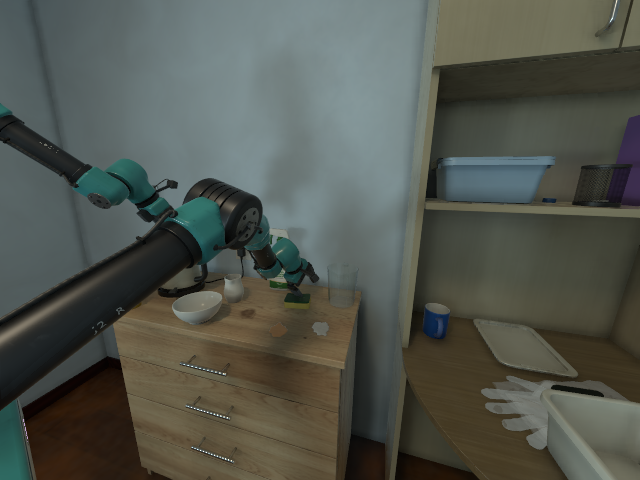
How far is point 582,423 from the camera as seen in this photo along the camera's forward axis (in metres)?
0.465

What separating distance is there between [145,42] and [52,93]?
688 millimetres

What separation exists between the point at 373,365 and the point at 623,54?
1.215 meters

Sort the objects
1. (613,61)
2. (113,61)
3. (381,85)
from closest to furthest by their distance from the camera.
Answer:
(613,61) < (381,85) < (113,61)

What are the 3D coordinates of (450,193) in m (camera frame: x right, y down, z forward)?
(0.363, -0.129, 0.661)

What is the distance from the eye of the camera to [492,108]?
77.2cm

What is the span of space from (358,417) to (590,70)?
4.960ft

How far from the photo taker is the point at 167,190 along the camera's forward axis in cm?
120.8

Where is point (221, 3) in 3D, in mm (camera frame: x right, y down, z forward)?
(-391, -939, 944)

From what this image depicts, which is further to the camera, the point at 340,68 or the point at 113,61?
the point at 113,61

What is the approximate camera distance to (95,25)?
1.115 meters

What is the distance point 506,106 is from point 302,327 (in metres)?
0.967

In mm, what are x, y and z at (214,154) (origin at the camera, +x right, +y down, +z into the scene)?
(-486, -394, 1094)

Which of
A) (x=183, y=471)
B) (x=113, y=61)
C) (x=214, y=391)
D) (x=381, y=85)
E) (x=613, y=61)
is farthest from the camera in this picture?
(x=113, y=61)

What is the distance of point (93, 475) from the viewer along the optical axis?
3.405ft

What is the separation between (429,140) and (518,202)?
0.933ft

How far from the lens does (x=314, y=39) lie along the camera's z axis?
884 millimetres

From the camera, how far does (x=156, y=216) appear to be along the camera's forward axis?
2.366 ft

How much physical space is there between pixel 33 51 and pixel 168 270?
1811 mm

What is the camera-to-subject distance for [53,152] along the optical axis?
1.771 feet

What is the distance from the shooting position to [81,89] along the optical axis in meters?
1.215

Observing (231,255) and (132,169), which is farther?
(231,255)

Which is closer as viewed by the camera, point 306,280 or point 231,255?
point 306,280
